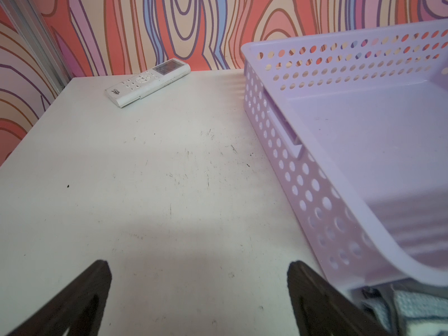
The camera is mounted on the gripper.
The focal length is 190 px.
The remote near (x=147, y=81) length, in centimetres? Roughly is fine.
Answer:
Looks like 16cm.
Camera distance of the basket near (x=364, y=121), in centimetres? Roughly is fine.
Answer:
The camera is 26cm from the basket near (x=364, y=121).
